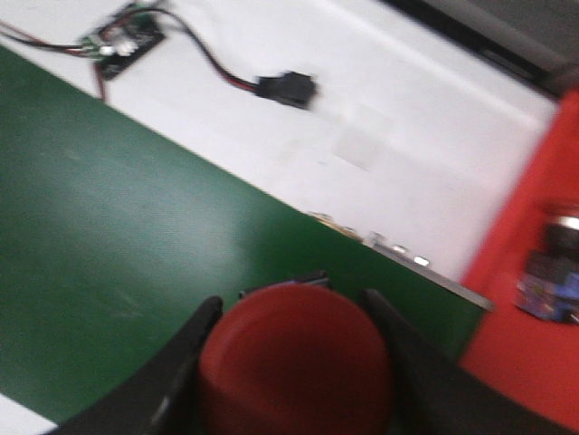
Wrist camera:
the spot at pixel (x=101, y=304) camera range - 22.4 cm
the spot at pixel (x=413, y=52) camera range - 30.9 cm
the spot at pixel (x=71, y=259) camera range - 22.5 cm
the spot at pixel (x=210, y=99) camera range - 29.8 cm
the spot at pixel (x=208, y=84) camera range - 29.9 cm
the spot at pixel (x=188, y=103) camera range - 29.7 cm
